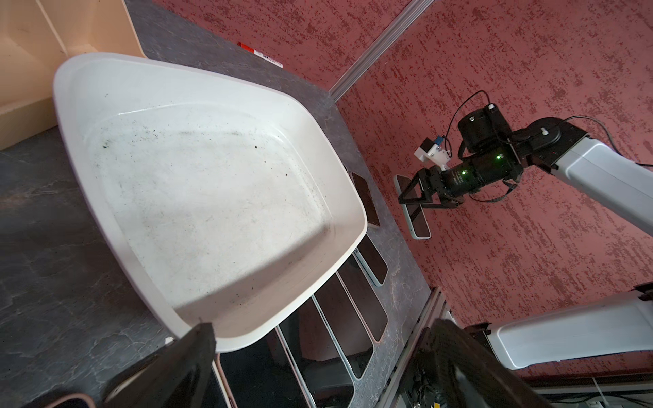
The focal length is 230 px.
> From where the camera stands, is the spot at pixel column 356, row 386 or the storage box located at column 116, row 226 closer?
The storage box located at column 116, row 226.
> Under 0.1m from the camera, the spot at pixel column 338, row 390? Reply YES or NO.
NO.
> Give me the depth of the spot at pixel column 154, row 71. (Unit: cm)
23.6cm.
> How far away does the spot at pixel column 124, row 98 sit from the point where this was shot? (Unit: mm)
238mm.
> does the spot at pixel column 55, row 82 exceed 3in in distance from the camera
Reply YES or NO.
YES.
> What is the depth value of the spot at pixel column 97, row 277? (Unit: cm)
19.5cm.
